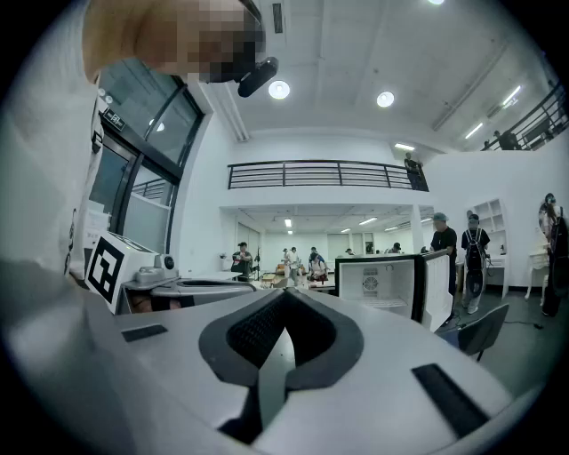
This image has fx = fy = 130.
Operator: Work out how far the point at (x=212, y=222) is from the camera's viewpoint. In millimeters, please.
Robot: about 3061 millimeters
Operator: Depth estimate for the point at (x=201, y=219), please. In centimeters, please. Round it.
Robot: about 266 centimeters
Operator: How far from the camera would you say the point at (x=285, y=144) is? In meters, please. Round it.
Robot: about 3.61 meters
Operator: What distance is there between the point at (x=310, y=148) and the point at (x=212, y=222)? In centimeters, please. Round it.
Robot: about 330 centimeters
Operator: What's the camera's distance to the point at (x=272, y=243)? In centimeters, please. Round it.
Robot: about 594 centimeters
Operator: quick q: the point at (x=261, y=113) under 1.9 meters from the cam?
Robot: no
